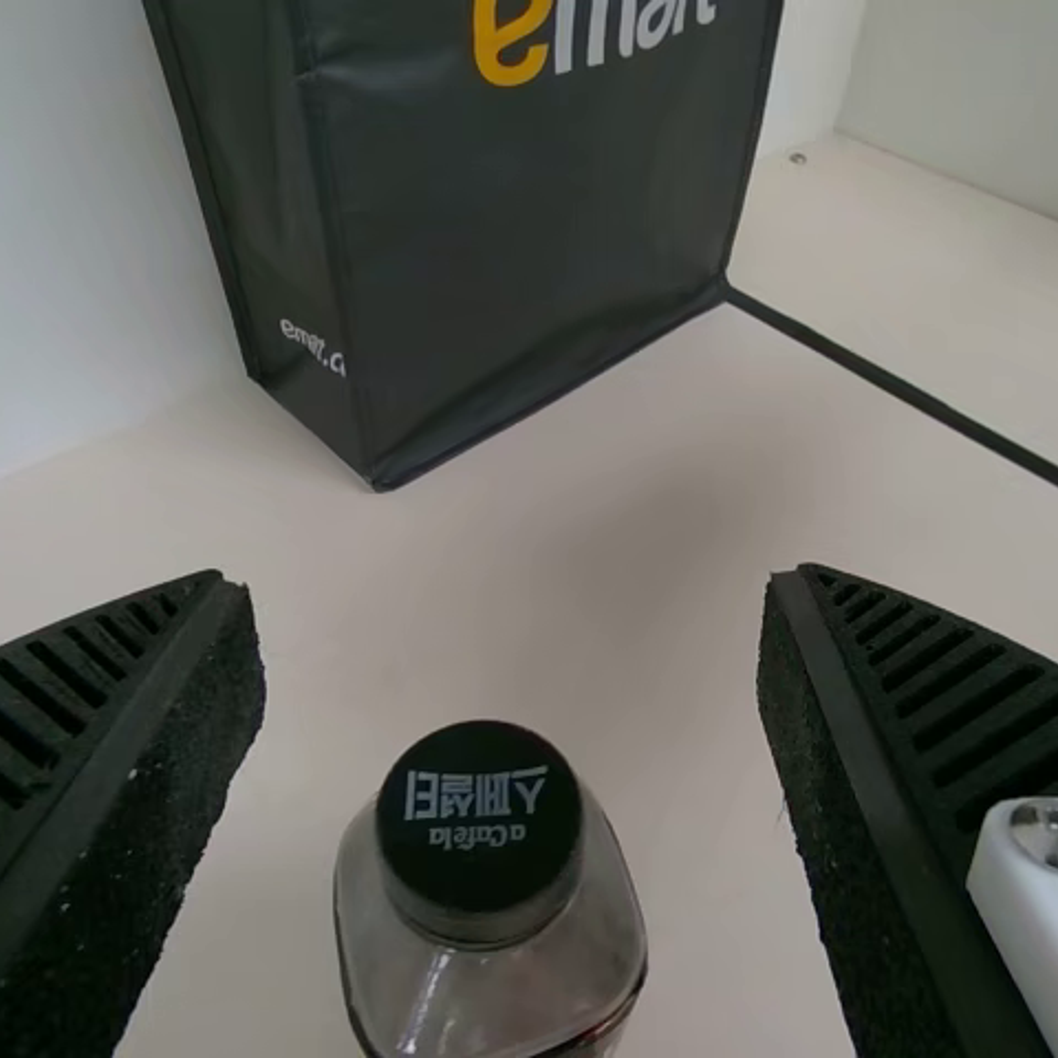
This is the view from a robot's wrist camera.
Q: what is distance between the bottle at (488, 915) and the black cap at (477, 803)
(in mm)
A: The distance is about 20mm.
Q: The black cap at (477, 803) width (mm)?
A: Best guess: 37mm.
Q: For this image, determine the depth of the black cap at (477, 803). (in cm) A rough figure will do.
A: 16cm, roughly.
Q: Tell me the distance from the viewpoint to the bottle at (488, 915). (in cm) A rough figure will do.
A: Somewhere near 15cm.
